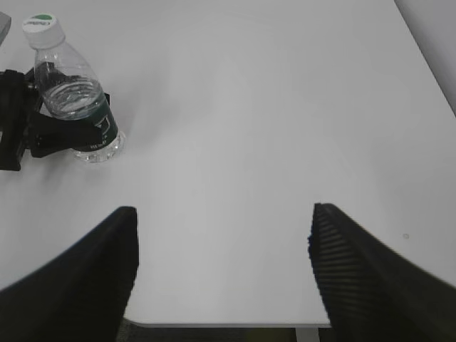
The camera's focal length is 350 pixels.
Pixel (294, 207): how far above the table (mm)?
0
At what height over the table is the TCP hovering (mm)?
232
